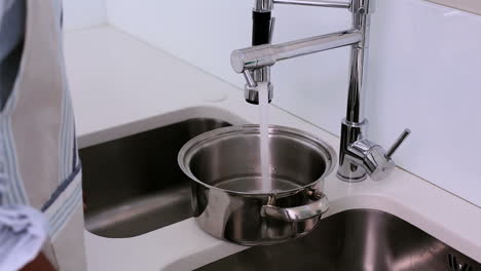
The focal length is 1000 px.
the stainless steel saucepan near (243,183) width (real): 22 cm
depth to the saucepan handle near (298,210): 141 cm
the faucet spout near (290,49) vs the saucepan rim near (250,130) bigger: the saucepan rim
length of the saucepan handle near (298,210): 10 cm
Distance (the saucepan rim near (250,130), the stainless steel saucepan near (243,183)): 10 cm
